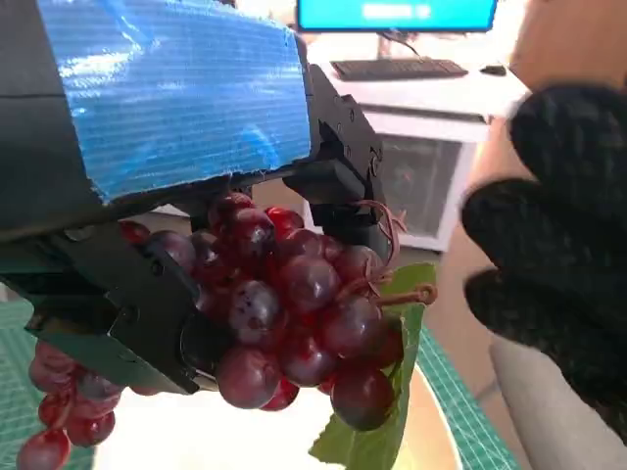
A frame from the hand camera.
What's the depth to pixel (471, 447)? Answer: approx. 30.4 centimetres
Need depth of the plate @ (244, 435) from the camera. Answer: approx. 30.3 centimetres
How far is pixel (485, 452) from me, looking through this camera? Answer: approx. 30.1 centimetres
Compare pixel (457, 420) with pixel (435, 360): which one is closer to the camera? Answer: pixel (457, 420)
Based on this photo, what's the distance between the plate @ (244, 435) and pixel (457, 420)? Answer: approx. 17.8 centimetres
